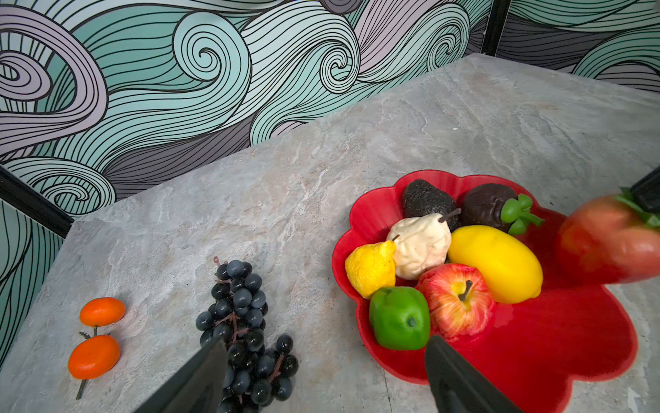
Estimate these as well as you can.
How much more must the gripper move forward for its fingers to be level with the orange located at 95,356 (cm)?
Something like 10.4 cm.

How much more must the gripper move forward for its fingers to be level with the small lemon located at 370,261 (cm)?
Something like 12.2 cm.

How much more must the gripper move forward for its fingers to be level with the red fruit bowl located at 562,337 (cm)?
Something like 6.7 cm.

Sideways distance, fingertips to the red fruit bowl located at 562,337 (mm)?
From here, 202 mm right.

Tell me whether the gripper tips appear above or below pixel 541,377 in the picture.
The gripper tips appear above pixel 541,377 in the picture.

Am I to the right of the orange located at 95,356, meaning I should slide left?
yes

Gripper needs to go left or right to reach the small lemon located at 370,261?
Looks like right.

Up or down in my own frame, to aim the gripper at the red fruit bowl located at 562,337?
Move the gripper down.

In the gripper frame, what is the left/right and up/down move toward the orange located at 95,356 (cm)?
The gripper should go 26.6 cm left and 17.1 cm down.

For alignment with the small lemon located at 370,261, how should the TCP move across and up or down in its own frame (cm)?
It's 4.4 cm right and 5.9 cm down.

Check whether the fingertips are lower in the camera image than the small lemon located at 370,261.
Yes.

